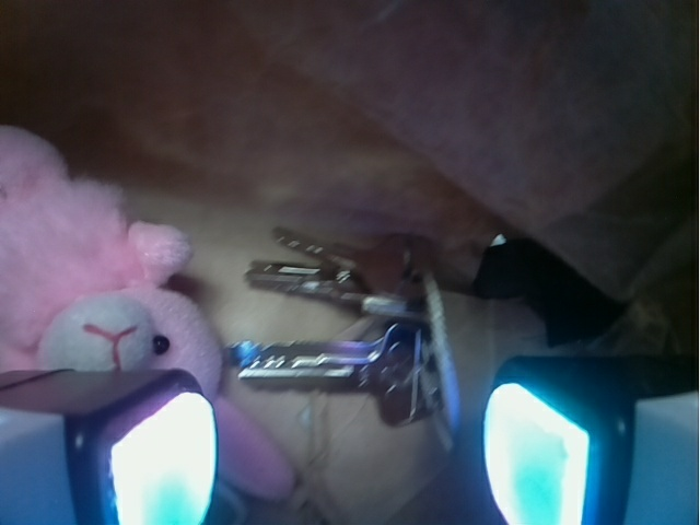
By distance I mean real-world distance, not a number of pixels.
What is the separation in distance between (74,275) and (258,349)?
4.7 cm

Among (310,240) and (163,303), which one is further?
(310,240)

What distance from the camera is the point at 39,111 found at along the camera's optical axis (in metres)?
0.094

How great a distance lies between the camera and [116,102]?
95 mm

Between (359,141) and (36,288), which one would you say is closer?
(36,288)

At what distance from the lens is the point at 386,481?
0.097 meters

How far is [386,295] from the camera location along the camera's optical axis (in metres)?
0.099

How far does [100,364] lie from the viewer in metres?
0.062

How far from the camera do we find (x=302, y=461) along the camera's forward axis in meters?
0.094

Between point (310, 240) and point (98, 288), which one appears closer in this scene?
point (98, 288)

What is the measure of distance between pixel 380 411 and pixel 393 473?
0.017m

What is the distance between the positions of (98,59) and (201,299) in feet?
0.222

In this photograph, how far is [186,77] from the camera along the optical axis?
0.090m

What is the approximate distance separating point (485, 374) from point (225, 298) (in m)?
0.082

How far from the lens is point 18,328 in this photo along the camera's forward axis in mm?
69

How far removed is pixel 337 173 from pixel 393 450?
0.082 metres

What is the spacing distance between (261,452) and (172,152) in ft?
0.285

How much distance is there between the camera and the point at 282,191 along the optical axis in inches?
4.42

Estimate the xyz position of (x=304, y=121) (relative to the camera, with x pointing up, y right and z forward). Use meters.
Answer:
(0.041, -0.008, 0.100)

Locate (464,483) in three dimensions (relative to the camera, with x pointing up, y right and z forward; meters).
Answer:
(-0.062, 0.038, 0.100)

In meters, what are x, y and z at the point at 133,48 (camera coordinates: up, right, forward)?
(0.054, -0.049, 0.084)
